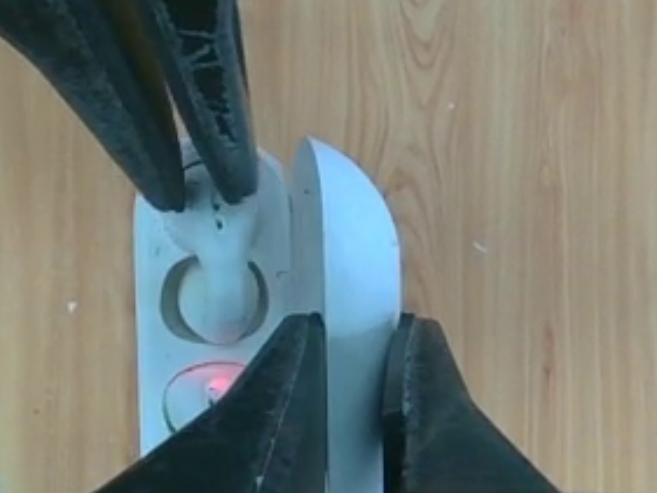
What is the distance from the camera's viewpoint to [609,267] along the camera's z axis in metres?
0.46

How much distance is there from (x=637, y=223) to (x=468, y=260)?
0.09 m

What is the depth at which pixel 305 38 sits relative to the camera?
43.2 centimetres

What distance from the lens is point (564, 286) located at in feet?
1.49

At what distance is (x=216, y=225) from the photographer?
0.492ft

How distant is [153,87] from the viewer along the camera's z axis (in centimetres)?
12.2

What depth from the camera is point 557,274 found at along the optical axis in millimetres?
454

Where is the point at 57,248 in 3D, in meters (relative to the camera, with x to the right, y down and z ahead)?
(-0.104, 0.001, 0.395)

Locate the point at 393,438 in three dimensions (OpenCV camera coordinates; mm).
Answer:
(6, 18, 96)

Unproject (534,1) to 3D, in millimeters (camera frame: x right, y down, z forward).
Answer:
(98, -116, 466)

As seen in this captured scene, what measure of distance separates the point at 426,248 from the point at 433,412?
0.34 metres

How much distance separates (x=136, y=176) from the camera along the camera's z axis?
0.13m

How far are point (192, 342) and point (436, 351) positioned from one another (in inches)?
1.81

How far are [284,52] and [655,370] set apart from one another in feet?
0.74

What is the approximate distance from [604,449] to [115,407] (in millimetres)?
217

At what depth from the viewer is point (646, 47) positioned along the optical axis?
481mm

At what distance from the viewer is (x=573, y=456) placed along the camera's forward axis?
0.45 meters

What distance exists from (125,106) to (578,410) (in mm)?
371
